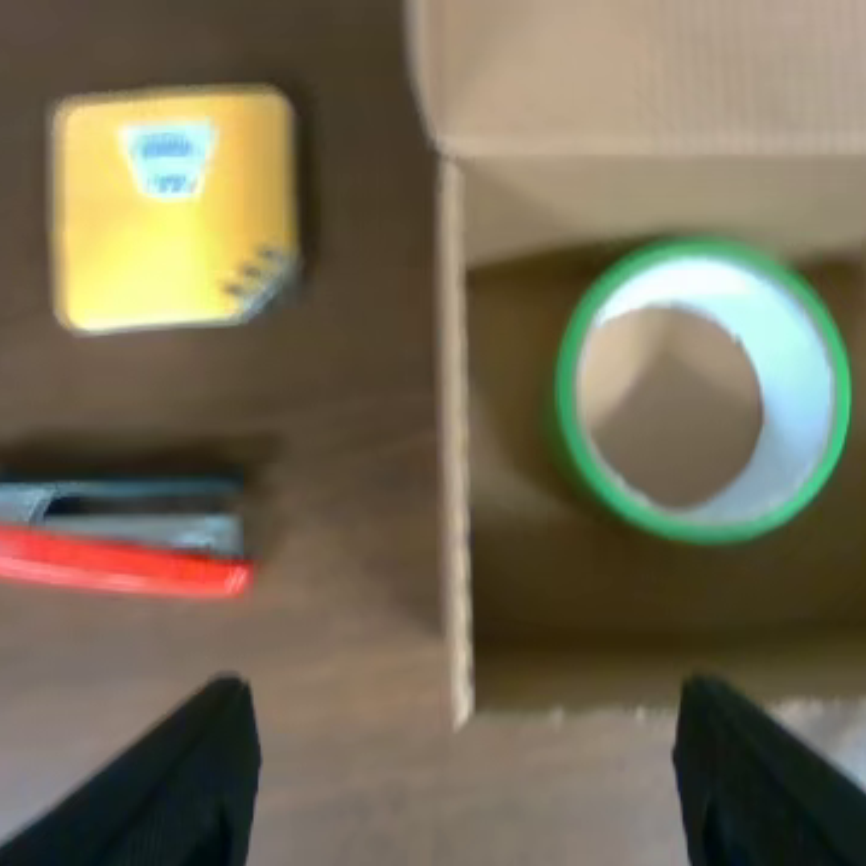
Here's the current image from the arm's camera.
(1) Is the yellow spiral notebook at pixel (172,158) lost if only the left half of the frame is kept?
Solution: No
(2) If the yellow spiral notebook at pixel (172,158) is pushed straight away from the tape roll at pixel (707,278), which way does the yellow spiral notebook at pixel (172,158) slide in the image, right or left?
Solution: Left
